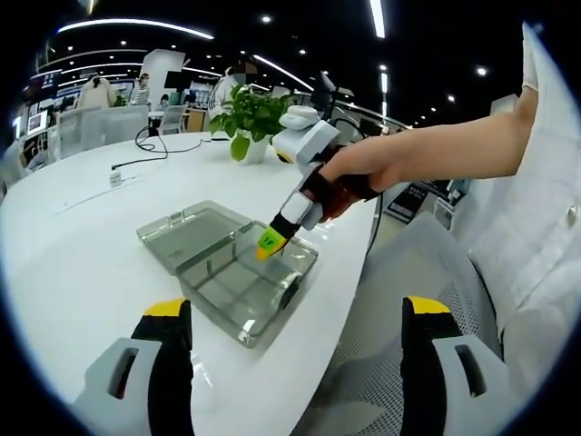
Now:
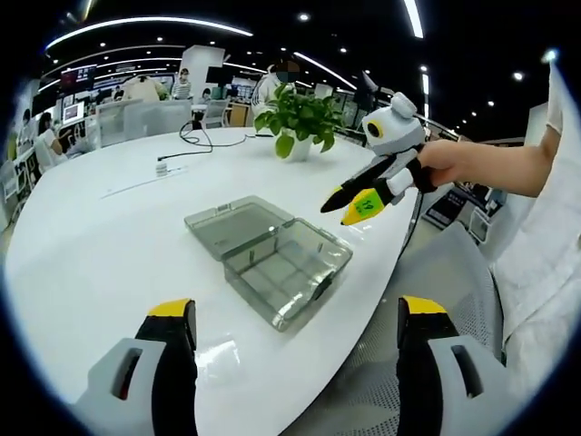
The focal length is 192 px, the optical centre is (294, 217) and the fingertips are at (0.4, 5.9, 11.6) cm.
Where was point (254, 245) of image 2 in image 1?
[211, 254]
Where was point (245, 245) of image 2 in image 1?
[201, 255]
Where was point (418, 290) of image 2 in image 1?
[393, 285]
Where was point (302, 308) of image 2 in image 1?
[271, 319]
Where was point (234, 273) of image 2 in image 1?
[191, 288]
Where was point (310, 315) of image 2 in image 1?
[280, 326]
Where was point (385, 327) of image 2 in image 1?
[363, 326]
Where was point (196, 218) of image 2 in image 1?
[149, 229]
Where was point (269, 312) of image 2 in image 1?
[233, 328]
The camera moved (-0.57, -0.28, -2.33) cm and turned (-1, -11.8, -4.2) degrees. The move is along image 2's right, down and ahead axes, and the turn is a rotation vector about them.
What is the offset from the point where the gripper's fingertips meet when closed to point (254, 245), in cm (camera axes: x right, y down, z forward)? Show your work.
In image 1: (211, 254)
Lens distortion: small
Corrected for the turn = (211, 254) rotated by (1, 11.8, 4.2) degrees = (253, 244)
Disparity in x = 253 − 254 = -1 px, too small to triangulate
Depth ≈ 27.6 cm
Right of the camera ≈ -5.9 cm
Down from the camera ≈ 4.1 cm
From the fingertips = (right, down, depth) − fingertips = (-5.9, 4.1, 27.6) − (0.4, 5.9, 11.6) = (-6.3, -1.8, 16.0) cm
Between the fingers? no
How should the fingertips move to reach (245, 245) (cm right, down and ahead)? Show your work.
In image 1: (201, 255)
Lens distortion: small
Corrected for the turn = (201, 255) rotated by (1, 11.8, 4.2) degrees = (244, 244)
Disparity in x = 244 − 245 = -1 px, too small to triangulate
Depth ≈ 26.0 cm
Right of the camera ≈ -6.9 cm
Down from the camera ≈ 3.9 cm
From the fingertips = (right, down, depth) − fingertips = (-6.9, 3.9, 26.0) − (0.4, 5.9, 11.6) = (-7.3, -2.0, 14.4) cm
Between the fingers? no
